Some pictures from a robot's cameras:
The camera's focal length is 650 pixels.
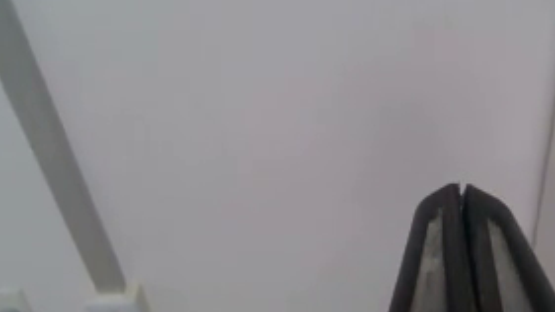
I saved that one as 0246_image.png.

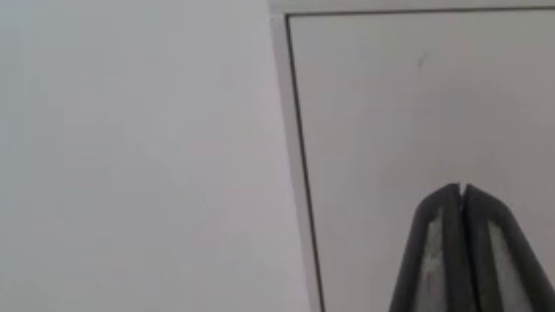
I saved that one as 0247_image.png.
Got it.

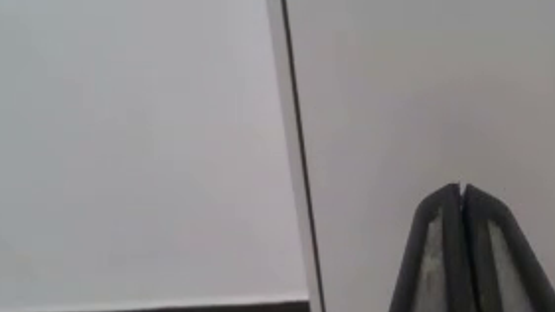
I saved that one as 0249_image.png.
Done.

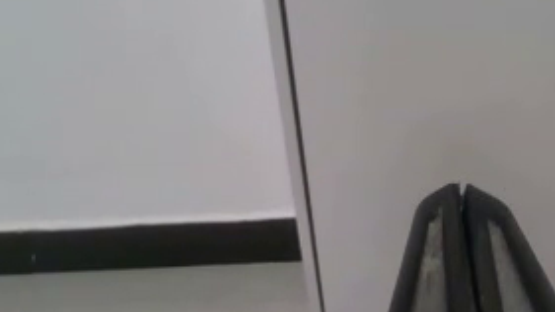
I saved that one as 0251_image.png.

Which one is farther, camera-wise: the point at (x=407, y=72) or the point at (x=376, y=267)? The point at (x=376, y=267).
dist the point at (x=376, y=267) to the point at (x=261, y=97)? 30.2 centimeters.
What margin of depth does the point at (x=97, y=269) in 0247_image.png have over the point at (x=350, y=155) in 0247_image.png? 48.4 centimeters.
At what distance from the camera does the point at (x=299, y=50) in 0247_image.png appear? 42.0 centimeters.
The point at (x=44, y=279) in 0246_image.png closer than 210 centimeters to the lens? Yes.
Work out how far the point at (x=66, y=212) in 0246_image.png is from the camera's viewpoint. 81.8 centimeters.
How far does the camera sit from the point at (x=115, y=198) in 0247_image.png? 87.2 centimeters.
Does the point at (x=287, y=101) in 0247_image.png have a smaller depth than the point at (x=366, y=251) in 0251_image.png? Yes.
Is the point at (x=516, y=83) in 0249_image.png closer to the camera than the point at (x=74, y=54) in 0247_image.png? Yes.
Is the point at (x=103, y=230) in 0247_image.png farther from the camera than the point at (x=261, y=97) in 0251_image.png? Yes.
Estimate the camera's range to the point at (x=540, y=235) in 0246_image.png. 77.2 centimeters.
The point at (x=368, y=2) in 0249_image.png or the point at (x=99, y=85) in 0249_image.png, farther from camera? The point at (x=99, y=85) in 0249_image.png.
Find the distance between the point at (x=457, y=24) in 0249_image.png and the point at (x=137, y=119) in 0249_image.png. 48.0 centimeters.
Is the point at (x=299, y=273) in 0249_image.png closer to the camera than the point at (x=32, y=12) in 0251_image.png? No.
